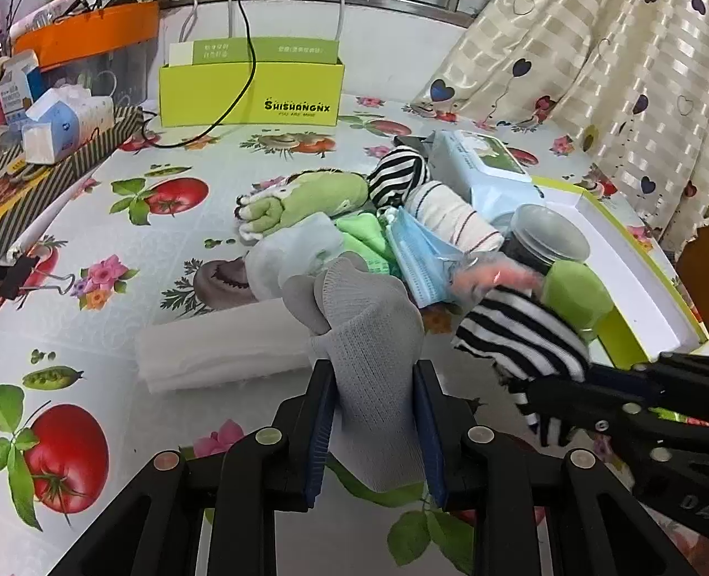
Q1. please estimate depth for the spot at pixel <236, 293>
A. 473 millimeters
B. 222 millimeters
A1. B.

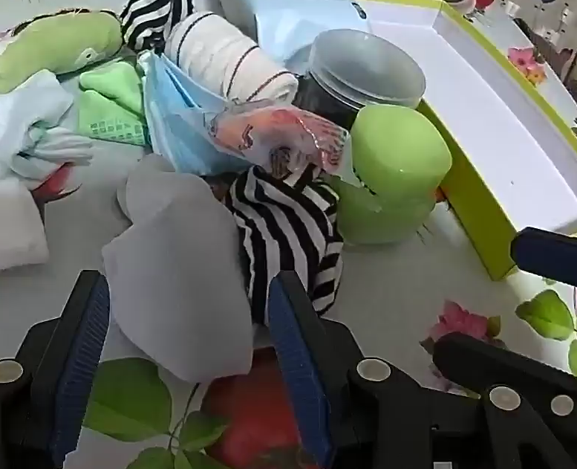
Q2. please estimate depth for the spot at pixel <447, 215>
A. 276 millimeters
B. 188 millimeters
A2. A.

